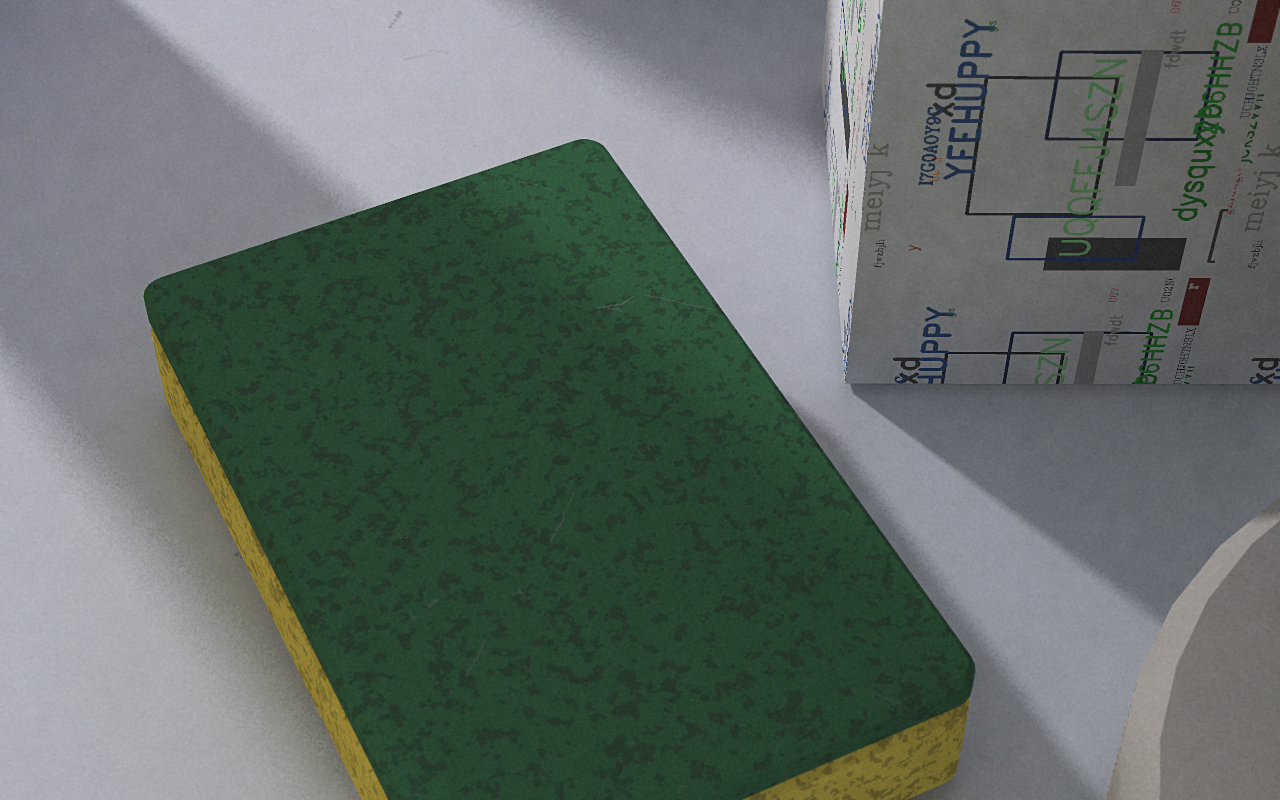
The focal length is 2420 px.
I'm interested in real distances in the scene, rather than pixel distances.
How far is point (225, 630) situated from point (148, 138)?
10.5cm

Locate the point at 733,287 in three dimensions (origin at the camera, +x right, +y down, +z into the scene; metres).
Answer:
(0.015, -0.018, 0.383)

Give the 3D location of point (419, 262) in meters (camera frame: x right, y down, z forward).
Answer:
(-0.032, -0.020, 0.352)

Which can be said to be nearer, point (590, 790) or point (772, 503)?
point (590, 790)

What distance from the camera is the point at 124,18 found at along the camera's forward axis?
427 millimetres

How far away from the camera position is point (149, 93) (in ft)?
1.356

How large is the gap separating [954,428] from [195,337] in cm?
11.3

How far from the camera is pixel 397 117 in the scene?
0.410 m

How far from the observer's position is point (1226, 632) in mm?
295

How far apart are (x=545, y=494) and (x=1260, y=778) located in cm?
9.9

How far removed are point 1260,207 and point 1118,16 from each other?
4.3 cm

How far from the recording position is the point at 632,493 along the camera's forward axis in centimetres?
32.3

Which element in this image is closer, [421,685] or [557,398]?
[421,685]

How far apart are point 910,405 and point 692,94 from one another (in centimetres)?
7.8

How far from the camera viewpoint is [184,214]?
1.292 ft

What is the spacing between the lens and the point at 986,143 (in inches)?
13.07

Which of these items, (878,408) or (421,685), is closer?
(421,685)

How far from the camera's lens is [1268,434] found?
363 millimetres

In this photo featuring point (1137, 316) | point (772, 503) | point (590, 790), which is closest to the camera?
point (590, 790)

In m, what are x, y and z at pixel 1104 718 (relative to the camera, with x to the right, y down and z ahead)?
(0.063, 0.043, 0.329)

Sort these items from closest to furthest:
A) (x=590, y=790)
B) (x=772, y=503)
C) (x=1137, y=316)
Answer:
1. (x=590, y=790)
2. (x=772, y=503)
3. (x=1137, y=316)

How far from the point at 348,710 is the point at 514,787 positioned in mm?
25

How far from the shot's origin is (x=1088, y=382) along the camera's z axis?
0.368 meters
